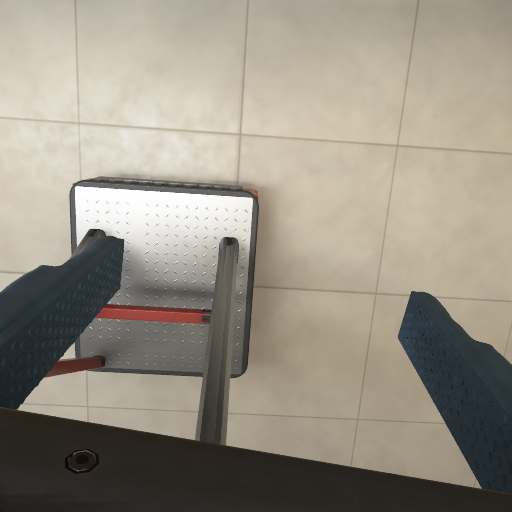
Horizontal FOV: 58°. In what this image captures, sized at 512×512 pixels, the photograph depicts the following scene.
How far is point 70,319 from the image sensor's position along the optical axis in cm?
15.1

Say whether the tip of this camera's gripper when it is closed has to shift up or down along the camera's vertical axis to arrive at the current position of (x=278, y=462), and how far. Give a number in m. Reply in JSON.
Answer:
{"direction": "down", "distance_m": 0.018}

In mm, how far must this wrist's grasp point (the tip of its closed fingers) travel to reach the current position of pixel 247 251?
1142

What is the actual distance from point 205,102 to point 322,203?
0.488m

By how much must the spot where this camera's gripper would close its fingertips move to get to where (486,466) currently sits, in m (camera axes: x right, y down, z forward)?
(0.060, 0.043, -0.081)

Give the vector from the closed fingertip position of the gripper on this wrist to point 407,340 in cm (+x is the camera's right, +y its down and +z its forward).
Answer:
(6.2, 2.1, -0.9)

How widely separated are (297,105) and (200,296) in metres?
0.659

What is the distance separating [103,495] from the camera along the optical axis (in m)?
0.062

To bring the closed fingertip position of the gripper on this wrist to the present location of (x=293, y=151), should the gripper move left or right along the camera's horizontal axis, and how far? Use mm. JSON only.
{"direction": "right", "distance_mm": 115}

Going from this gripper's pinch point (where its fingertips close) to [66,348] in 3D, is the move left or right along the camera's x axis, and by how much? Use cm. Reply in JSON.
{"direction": "left", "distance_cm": 6.7}

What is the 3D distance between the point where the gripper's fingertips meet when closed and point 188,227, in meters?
1.140

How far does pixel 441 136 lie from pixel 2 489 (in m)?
1.586

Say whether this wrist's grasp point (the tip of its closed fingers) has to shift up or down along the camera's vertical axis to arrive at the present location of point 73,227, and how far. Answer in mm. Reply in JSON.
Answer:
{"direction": "up", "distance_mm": 97}

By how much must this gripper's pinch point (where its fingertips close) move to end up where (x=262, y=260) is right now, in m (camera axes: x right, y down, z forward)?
(0.018, 0.000, 1.348)

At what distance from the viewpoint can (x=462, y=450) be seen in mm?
140

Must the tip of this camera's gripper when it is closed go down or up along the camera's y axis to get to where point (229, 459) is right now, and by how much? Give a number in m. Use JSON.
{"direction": "down", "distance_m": 0.017}

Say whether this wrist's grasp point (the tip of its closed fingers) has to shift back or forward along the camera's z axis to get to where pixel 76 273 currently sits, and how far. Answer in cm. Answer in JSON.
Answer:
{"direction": "back", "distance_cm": 5.0}

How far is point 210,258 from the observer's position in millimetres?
1352

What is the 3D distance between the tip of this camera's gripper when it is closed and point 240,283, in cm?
117.0

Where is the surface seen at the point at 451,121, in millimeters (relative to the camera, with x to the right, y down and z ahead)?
(615, -423, 1450)
